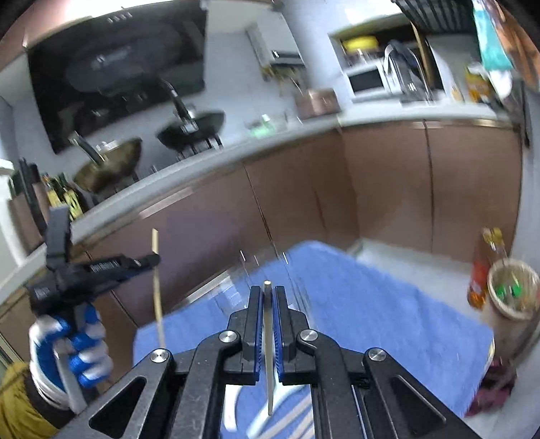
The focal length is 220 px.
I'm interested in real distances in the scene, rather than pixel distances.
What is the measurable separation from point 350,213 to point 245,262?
68.3 centimetres

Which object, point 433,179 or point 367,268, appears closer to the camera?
point 367,268

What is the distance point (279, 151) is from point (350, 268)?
518 millimetres

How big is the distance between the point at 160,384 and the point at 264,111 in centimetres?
158.4

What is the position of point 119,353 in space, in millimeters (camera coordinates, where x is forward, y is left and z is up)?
(500, 502, -431)

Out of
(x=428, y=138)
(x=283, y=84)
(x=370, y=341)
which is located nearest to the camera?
(x=370, y=341)

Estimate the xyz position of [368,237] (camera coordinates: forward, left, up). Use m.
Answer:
(1.225, -0.586, -0.100)

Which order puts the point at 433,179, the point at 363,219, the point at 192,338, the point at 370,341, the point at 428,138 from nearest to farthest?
the point at 370,341 < the point at 192,338 < the point at 428,138 < the point at 433,179 < the point at 363,219

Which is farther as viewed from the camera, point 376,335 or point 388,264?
point 388,264

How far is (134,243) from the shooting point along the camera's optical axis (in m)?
0.536

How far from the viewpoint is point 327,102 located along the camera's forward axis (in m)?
1.291

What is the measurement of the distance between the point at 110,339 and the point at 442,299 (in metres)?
1.329

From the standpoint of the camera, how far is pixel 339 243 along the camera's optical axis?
3.722 ft

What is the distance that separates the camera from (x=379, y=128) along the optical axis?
0.863 meters

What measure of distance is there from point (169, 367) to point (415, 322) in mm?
401

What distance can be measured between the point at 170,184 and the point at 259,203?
1.065ft

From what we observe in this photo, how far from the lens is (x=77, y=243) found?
42.8 centimetres

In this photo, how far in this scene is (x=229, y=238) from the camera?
728 mm

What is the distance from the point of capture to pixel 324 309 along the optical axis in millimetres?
410

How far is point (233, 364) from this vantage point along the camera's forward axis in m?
0.065

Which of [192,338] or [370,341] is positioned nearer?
[370,341]

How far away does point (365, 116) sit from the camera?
884 mm

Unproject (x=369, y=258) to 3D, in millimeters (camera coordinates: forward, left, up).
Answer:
(1212, -594, -222)
